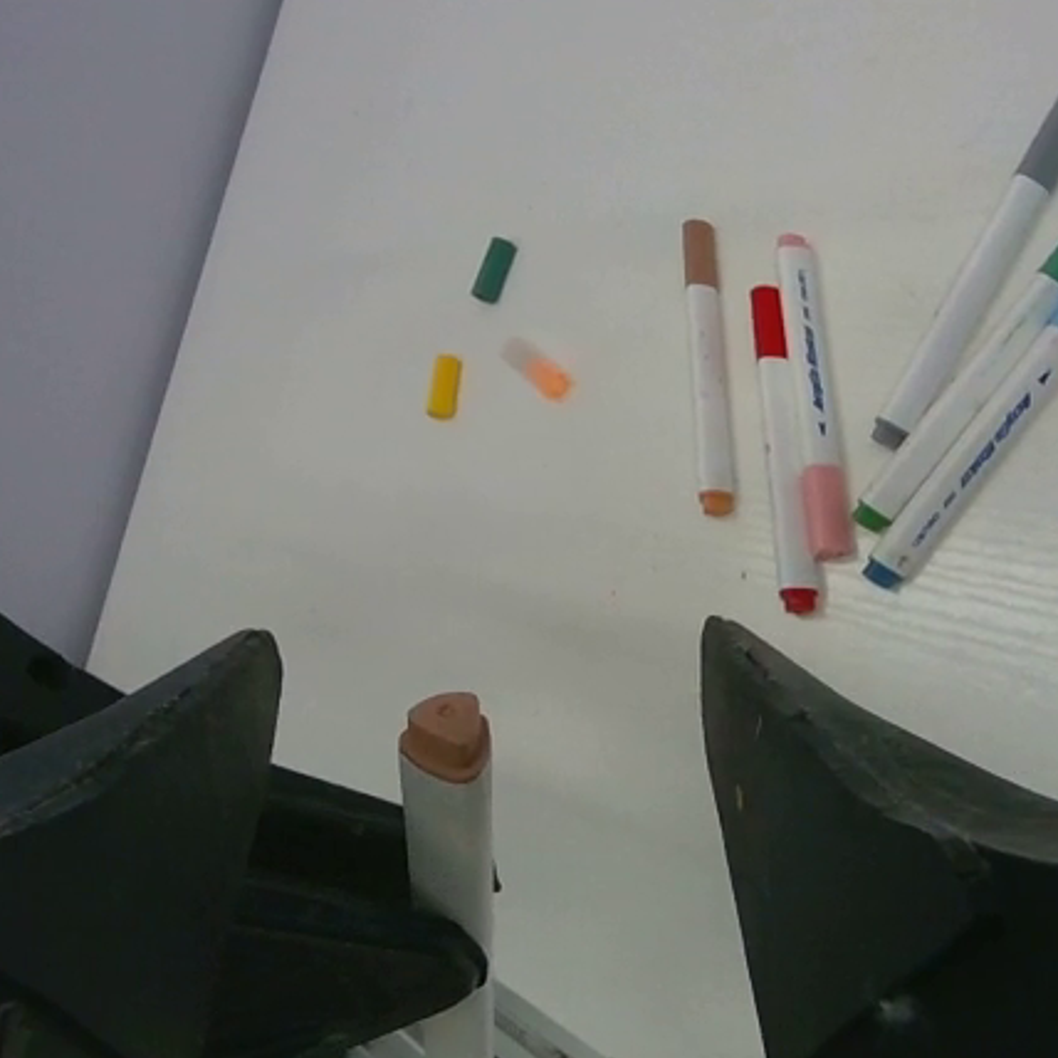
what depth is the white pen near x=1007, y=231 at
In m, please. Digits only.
0.302

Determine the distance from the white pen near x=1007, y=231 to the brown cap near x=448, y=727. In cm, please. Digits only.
26.4

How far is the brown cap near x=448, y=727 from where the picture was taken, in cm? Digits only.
13.0

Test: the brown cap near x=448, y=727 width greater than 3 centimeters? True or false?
false

